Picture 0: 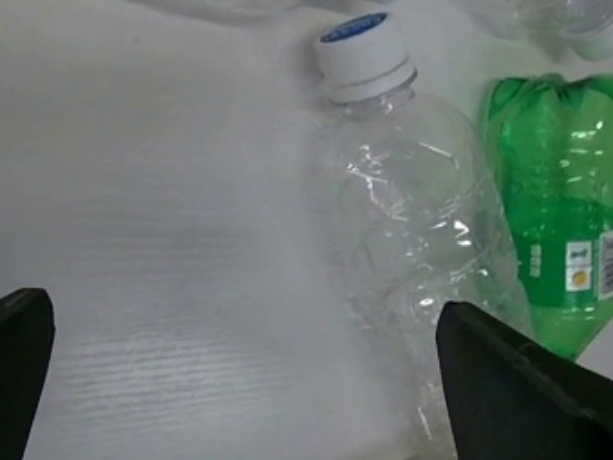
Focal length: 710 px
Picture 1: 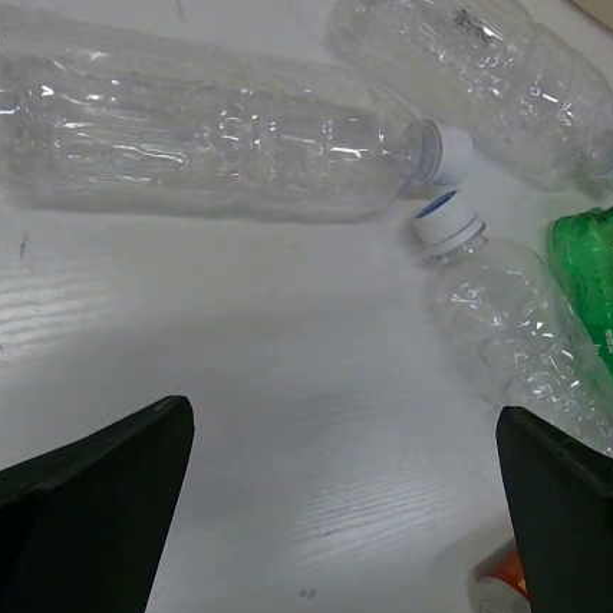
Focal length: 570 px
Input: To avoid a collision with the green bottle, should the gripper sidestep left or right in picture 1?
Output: left
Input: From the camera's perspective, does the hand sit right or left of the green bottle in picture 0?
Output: left
